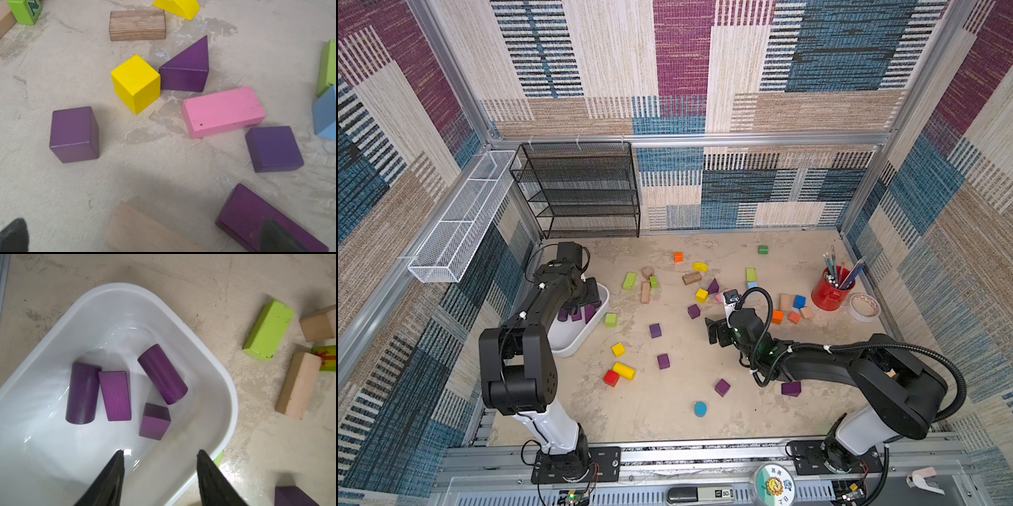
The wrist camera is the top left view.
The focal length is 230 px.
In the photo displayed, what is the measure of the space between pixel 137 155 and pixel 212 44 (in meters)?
0.14

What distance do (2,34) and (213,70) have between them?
23.4 centimetres

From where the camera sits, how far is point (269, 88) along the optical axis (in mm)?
229

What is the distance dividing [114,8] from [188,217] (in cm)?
22.8

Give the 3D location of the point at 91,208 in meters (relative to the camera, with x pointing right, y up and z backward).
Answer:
(-0.056, -0.055, -0.171)

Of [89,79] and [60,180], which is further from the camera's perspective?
[89,79]

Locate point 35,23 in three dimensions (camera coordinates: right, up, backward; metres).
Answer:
(-0.156, 0.112, -0.251)

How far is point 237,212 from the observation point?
0.539 feet

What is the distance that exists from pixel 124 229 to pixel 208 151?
0.09m

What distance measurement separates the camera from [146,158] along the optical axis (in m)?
0.19

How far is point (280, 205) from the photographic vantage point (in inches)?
7.19

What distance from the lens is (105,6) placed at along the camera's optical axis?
0.887 feet

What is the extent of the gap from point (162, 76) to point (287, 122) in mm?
113

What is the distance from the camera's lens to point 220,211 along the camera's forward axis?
174 mm

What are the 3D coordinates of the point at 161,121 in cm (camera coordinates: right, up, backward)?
(-0.7, 0.4, -20.6)

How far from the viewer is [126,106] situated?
0.691 ft

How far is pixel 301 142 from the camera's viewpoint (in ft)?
0.68

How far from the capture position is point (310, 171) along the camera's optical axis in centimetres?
19.6

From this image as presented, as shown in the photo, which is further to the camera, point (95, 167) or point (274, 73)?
point (274, 73)

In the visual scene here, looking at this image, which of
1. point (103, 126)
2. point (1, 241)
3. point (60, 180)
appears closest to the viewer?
point (1, 241)

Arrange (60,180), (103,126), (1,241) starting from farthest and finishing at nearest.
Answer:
(103,126), (60,180), (1,241)

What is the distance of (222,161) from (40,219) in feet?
0.46

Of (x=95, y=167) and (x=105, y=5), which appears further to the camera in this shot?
(x=105, y=5)
